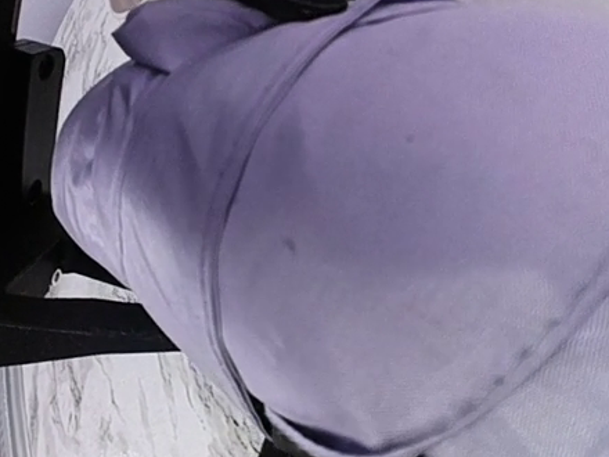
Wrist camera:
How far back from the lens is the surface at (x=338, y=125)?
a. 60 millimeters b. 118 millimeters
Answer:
a. 60 millimeters
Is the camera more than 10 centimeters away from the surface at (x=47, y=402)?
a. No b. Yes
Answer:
b. Yes
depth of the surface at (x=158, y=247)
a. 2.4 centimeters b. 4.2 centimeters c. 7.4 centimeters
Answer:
c. 7.4 centimeters
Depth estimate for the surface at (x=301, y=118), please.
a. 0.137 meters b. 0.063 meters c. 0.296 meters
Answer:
b. 0.063 meters
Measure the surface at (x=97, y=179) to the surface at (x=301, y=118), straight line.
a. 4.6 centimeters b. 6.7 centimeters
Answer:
a. 4.6 centimeters
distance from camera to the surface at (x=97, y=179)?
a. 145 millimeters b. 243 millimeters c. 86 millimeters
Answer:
c. 86 millimeters
